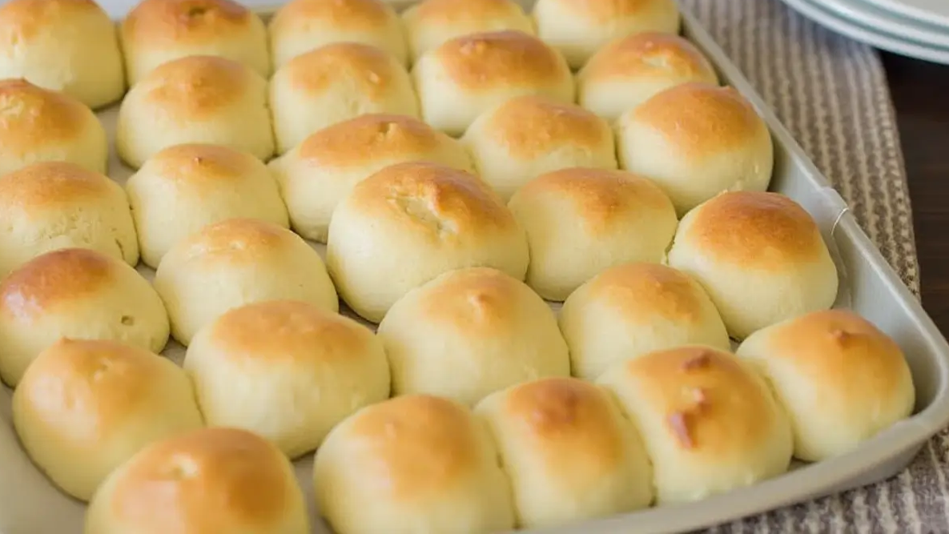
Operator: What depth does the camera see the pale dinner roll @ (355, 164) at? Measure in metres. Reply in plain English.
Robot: The distance between the lens and the pale dinner roll @ (355, 164) is 0.570m.
